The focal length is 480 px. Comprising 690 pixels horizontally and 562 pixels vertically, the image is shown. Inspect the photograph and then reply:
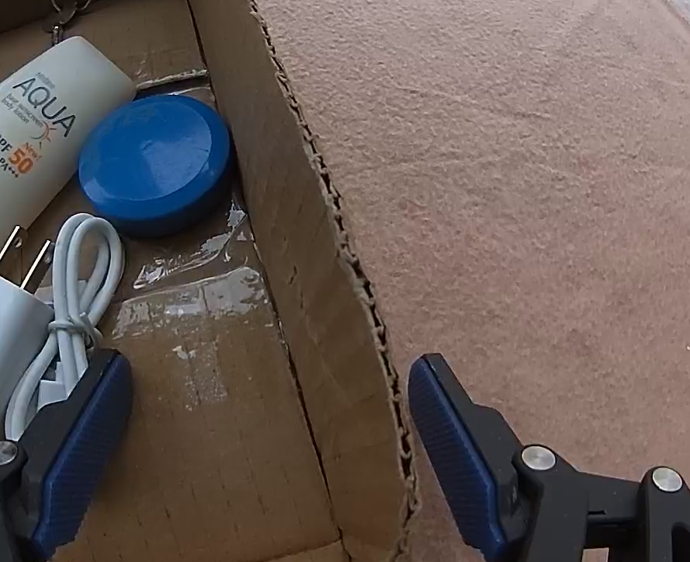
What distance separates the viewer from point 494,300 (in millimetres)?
143

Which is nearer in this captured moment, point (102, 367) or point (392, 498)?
point (392, 498)

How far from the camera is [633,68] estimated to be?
200 mm

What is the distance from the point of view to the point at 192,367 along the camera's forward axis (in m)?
0.120

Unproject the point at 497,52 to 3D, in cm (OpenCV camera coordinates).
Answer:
(7.1, -9.8, 18.9)

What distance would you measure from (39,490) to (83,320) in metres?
0.054

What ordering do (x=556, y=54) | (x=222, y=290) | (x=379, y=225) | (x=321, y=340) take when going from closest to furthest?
1. (x=321, y=340)
2. (x=222, y=290)
3. (x=379, y=225)
4. (x=556, y=54)

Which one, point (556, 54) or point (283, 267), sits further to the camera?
point (556, 54)

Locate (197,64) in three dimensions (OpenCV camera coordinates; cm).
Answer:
(-5.4, -8.1, 16.1)

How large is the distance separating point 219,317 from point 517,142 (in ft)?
0.408

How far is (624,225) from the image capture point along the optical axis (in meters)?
0.160

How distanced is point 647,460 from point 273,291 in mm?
134

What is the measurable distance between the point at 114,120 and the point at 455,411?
0.428 feet

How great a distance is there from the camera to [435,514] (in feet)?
0.387

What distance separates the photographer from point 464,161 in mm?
162

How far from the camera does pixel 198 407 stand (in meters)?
0.116

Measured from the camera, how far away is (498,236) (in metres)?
0.152

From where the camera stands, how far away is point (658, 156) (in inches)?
6.95

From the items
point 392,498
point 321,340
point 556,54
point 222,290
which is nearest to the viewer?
point 392,498

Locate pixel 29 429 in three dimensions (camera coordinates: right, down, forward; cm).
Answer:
(-5.9, 3.1, 7.6)

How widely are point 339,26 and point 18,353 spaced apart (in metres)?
0.175

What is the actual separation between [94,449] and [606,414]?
0.467ft
